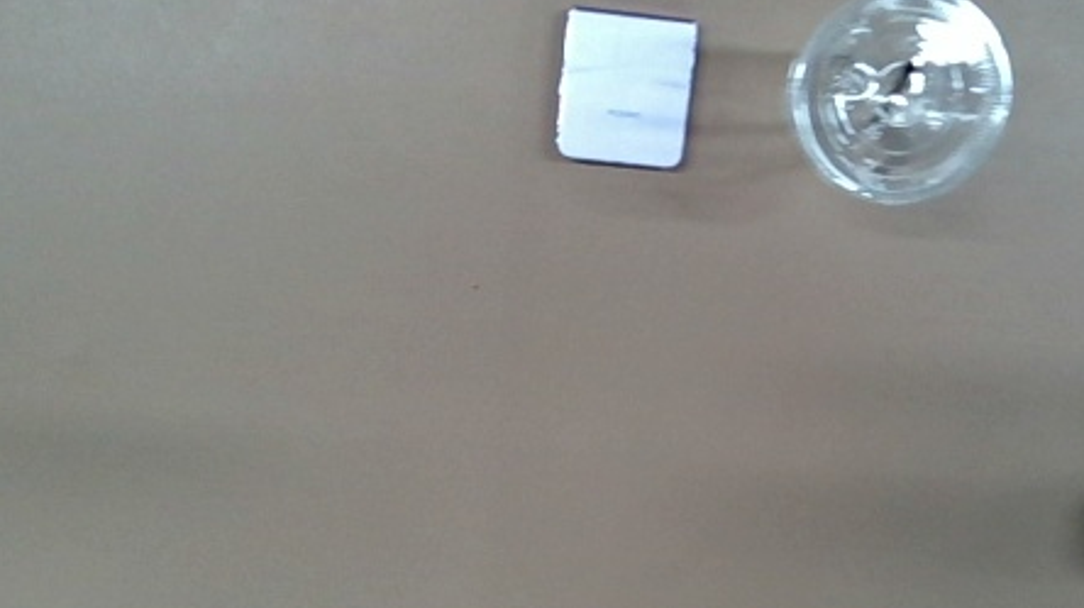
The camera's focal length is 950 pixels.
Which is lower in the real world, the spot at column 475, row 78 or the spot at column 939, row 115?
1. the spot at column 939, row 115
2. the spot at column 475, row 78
2.
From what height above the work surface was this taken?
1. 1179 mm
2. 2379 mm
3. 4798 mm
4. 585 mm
4.
